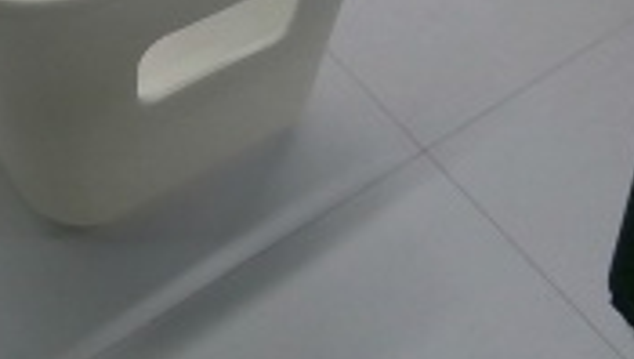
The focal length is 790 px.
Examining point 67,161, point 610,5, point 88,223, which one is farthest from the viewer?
point 610,5

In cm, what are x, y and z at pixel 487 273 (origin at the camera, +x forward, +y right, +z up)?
(21.7, 4.4, -2.5)

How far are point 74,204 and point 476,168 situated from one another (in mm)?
115

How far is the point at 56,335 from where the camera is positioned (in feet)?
0.613

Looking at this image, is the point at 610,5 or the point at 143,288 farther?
the point at 610,5

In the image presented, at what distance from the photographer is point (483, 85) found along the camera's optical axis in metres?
0.252

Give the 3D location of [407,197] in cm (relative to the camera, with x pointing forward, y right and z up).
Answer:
(22.6, 2.4, -0.5)

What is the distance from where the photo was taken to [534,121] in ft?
0.810

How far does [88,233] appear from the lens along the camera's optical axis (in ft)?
0.666

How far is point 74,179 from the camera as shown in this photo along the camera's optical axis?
0.176 meters

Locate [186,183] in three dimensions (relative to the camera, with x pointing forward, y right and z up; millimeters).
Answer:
(216, -37, -1)

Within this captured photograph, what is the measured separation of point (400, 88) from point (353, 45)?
0.021m

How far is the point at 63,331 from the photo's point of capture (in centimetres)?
18.8

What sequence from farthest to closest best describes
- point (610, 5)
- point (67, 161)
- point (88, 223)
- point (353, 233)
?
point (610, 5)
point (353, 233)
point (88, 223)
point (67, 161)

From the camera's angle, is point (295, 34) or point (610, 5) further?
point (610, 5)

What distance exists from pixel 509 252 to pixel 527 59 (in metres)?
0.070

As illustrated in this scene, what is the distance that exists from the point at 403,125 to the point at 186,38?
2.80 inches

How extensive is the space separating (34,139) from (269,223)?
73mm

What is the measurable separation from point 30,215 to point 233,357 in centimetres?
6.7

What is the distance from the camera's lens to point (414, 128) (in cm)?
23.9

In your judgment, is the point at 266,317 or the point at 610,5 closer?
the point at 266,317

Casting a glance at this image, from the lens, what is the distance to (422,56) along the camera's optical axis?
254 millimetres

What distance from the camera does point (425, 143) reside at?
9.31 inches
